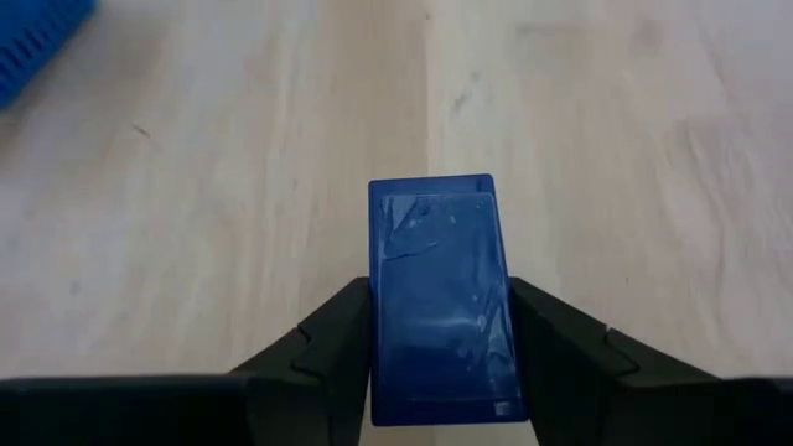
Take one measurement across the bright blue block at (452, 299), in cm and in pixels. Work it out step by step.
Actual size ≈ 3.0 cm
Endpoints: (373, 303), (507, 297)
Size in the image = √((507 - 373)² + (303 - 297)²) = 134 px
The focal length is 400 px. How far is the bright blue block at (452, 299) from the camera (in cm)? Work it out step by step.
Distance = focal length · actual size / size in the image = 400 · 3.0 / 134 = 9.0 cm
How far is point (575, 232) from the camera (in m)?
0.152
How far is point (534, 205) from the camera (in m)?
0.159
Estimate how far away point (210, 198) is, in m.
0.164
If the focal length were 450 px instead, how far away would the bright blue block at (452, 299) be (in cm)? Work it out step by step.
Distance = focal length · actual size / size in the image = 450 · 3.0 / 134 = 10.1 cm
